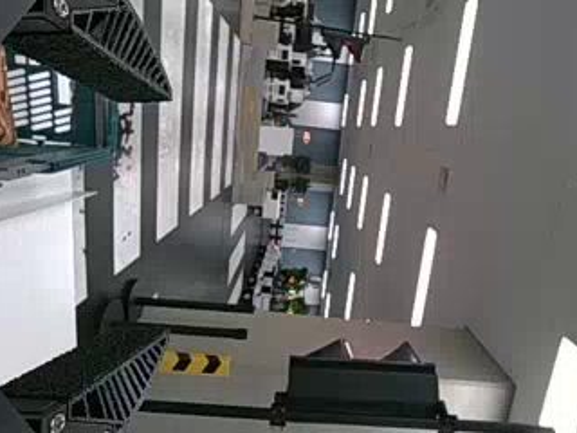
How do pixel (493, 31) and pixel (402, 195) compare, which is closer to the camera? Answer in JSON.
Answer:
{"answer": "pixel (493, 31)"}
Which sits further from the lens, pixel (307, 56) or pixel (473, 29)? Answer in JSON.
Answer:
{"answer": "pixel (307, 56)"}
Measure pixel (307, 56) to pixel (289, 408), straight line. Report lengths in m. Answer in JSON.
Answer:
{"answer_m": 9.64}
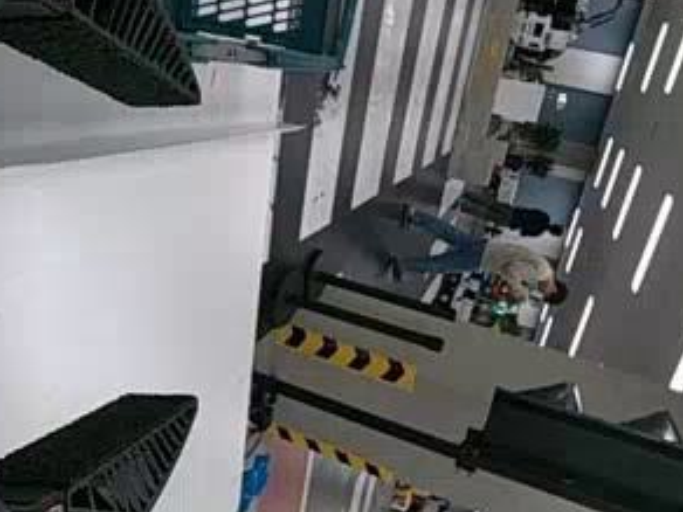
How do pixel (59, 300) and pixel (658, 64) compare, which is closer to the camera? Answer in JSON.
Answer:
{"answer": "pixel (59, 300)"}
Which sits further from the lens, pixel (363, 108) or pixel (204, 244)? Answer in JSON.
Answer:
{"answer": "pixel (363, 108)"}
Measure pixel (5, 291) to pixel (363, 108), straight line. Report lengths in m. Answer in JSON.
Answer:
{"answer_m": 2.92}
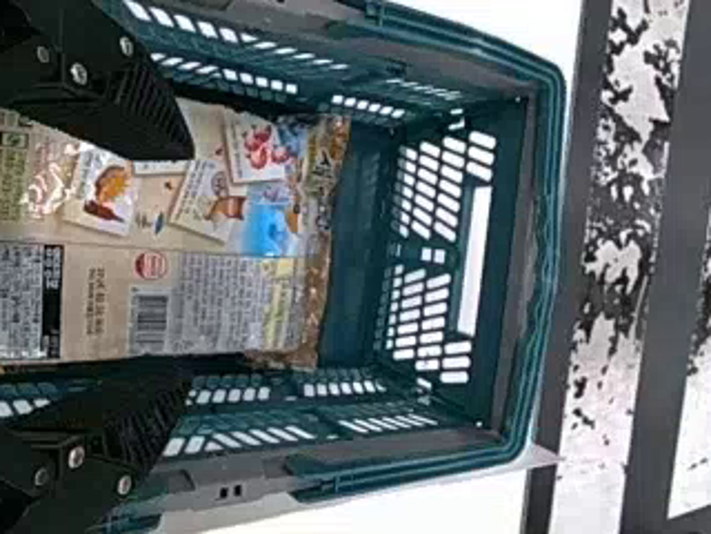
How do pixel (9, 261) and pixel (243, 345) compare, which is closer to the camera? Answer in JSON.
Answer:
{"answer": "pixel (9, 261)"}
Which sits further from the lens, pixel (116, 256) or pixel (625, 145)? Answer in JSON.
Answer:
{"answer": "pixel (625, 145)"}
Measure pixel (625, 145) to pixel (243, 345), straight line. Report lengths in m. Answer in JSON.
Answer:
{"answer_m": 1.75}
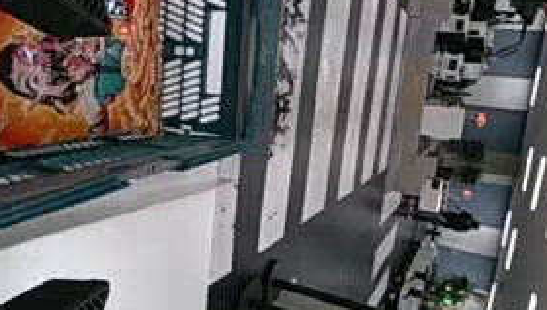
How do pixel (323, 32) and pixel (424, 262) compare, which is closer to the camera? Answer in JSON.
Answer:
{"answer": "pixel (323, 32)"}
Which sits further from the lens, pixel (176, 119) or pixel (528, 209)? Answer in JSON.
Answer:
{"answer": "pixel (528, 209)"}
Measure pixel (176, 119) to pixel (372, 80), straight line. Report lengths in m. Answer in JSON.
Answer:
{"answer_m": 4.47}
